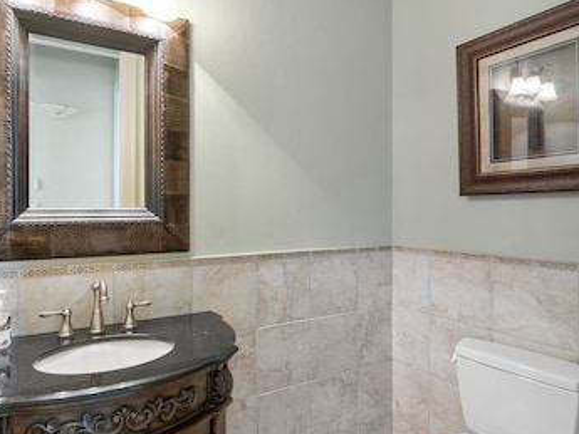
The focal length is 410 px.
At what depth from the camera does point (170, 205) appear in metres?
1.56

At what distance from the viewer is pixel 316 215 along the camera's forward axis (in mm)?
1992

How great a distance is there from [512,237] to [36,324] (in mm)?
1837

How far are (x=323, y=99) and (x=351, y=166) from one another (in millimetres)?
361

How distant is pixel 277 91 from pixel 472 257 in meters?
1.14

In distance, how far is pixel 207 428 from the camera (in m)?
1.16

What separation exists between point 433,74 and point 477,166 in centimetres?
53

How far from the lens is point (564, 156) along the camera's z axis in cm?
161

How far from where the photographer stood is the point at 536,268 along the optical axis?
66.8 inches

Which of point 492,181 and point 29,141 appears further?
point 492,181

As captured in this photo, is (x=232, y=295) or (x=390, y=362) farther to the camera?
(x=390, y=362)

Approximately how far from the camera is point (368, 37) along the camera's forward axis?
7.12 ft

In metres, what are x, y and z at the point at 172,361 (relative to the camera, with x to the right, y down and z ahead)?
(-0.33, 0.40, 1.13)

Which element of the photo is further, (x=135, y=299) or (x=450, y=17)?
(x=450, y=17)

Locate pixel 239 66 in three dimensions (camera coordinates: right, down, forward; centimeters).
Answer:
(-22, -64, 175)

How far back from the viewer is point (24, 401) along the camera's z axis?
34.4 inches

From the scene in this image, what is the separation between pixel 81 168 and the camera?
1.40 meters

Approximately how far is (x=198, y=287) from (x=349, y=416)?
1064 millimetres

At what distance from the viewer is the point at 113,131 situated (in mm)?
1449

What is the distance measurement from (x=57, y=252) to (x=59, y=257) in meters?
0.02

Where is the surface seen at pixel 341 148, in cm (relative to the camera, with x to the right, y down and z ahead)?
(24, -34, 208)

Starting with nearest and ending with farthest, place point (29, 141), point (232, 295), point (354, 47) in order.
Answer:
1. point (29, 141)
2. point (232, 295)
3. point (354, 47)

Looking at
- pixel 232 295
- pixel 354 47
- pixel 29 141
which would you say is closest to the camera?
pixel 29 141
